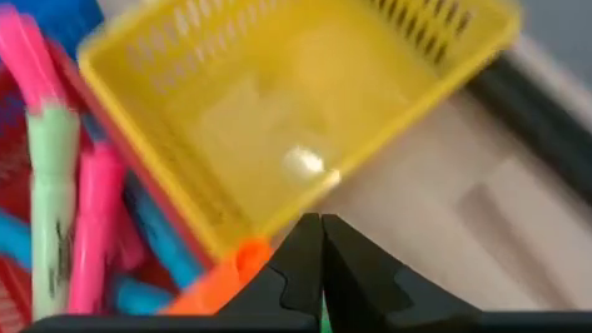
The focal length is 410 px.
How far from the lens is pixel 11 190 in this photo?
213 mm

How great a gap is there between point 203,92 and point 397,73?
10.4cm

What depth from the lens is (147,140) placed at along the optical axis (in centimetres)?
16.4

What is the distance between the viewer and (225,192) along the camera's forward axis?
0.677 feet

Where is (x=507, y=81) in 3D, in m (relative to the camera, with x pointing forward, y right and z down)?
(0.198, 0.102, -0.041)

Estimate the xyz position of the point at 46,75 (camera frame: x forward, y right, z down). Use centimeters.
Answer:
(16.3, -10.4, -3.8)

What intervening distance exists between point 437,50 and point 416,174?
0.205 feet

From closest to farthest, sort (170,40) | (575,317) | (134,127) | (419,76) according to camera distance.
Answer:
(575,317) < (134,127) < (170,40) < (419,76)

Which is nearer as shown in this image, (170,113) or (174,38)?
(174,38)

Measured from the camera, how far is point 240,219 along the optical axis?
0.199 m

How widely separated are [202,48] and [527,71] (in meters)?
0.162

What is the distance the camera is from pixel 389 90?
0.212 m

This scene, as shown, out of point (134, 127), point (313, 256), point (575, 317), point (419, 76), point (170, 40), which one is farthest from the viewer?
point (419, 76)

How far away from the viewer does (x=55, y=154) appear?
156mm

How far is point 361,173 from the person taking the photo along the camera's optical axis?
210 mm

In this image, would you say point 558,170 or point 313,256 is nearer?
point 313,256

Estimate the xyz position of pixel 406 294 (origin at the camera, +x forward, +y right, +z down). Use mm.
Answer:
(64, 17, 20)

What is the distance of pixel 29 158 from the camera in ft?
0.697

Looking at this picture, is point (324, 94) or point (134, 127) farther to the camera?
point (324, 94)

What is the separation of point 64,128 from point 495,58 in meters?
0.198

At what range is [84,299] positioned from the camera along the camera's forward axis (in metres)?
0.165

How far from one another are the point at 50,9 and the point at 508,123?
0.735 feet

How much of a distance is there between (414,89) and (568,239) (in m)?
0.102
